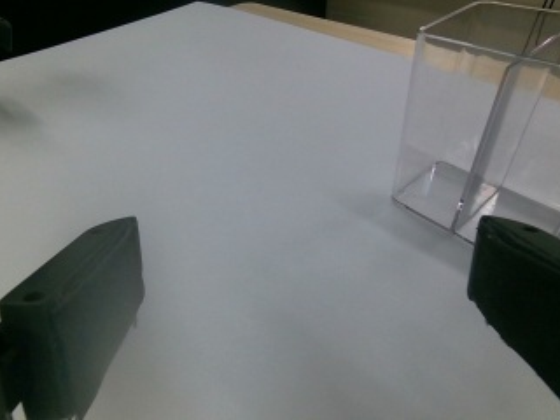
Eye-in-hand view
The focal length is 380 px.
pixel of the organizer: column 513, row 132
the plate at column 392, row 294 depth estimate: Not in the image.
